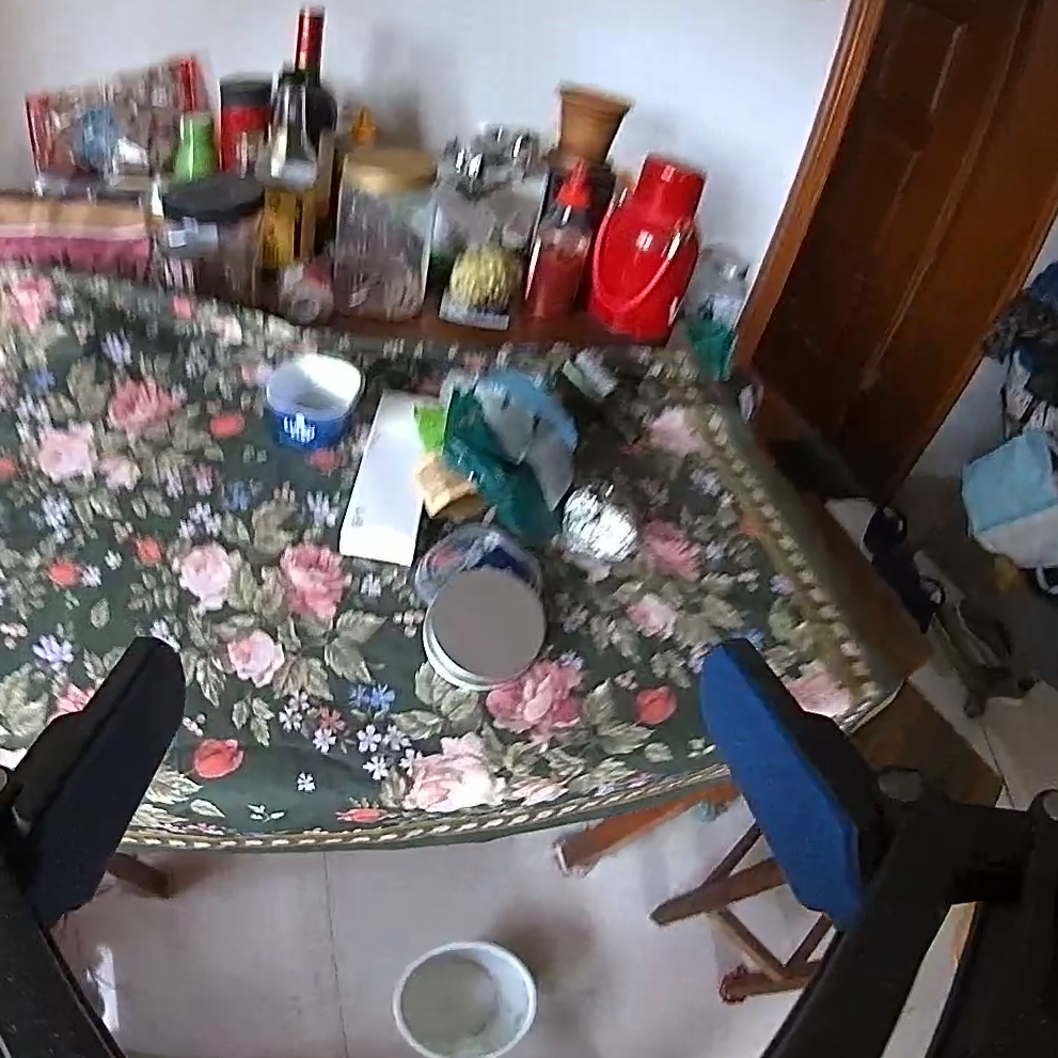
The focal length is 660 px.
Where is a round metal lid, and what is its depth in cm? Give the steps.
Pixel: (484, 616)
Opposite edges: (435, 598), (539, 652)
Apparent size = √((539 - 435)² + (652 - 598)²) = 117 px
Physical size ≈ 6.9 cm
Depth = focal length × physical size / apparent size = 660 × 6.9 / 117 = 38.9 cm
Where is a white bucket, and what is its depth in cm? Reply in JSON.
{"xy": [467, 997], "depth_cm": 73.3}
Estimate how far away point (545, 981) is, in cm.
78.1
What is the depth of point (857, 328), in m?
1.650
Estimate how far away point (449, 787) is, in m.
0.329
